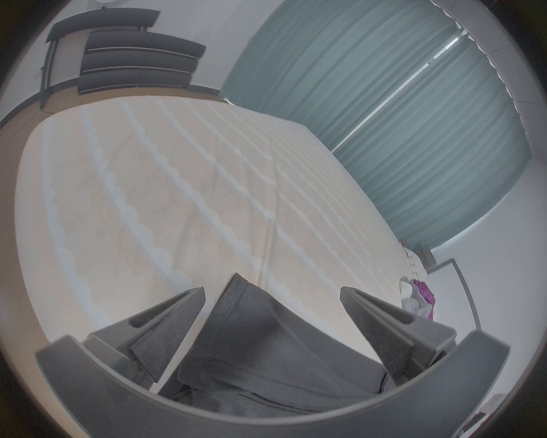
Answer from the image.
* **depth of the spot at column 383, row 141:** 108.5 centimetres
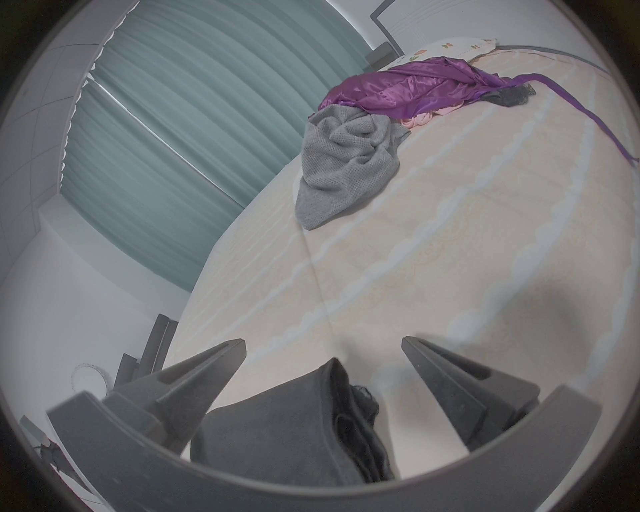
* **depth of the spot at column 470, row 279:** 8.9 centimetres
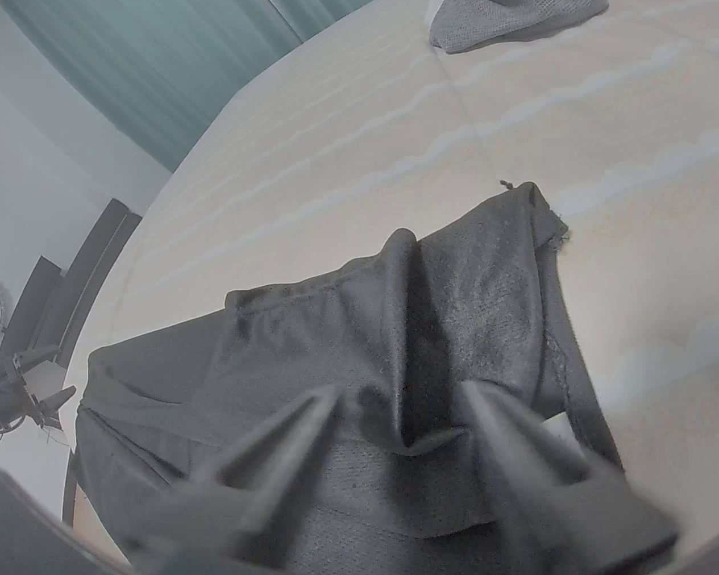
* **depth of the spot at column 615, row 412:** 7.1 centimetres
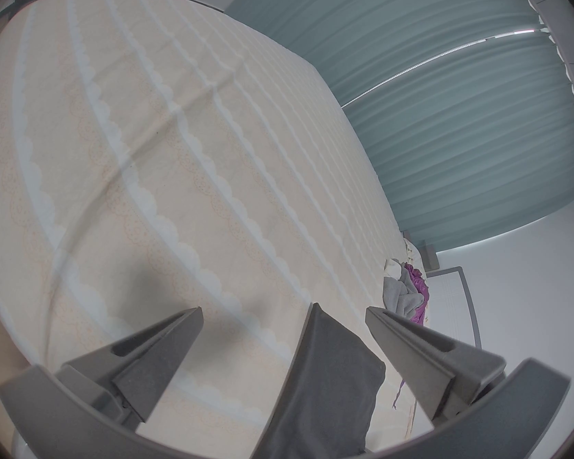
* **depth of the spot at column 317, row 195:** 33.5 centimetres
